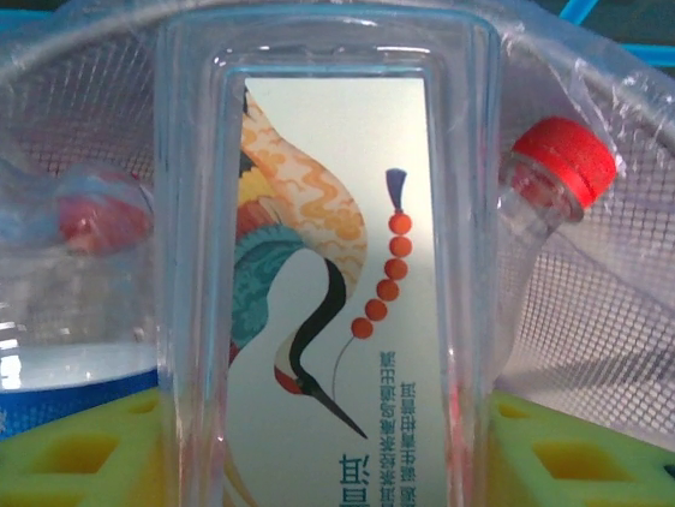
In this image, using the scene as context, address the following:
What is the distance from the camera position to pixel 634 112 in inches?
5.25

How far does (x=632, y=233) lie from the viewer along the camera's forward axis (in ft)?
0.50

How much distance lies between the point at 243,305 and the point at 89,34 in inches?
3.94

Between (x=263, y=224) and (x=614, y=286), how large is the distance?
0.15 metres

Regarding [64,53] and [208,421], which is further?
[64,53]

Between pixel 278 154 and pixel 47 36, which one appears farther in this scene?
pixel 47 36

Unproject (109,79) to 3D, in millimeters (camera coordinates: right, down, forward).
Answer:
(-67, -51, 133)

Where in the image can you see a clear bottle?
(526, 222)

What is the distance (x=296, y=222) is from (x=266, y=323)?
0.02 m

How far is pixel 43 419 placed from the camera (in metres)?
0.09

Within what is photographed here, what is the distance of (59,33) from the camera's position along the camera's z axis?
0.12 meters

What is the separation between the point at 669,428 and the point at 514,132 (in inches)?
4.30

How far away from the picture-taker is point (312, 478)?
0.07 meters

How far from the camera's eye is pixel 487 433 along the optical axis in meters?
0.07

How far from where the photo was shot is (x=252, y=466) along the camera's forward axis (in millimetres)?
67

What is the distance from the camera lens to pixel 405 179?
7.3 centimetres

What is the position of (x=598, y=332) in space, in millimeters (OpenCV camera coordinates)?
(102, 31, 186)
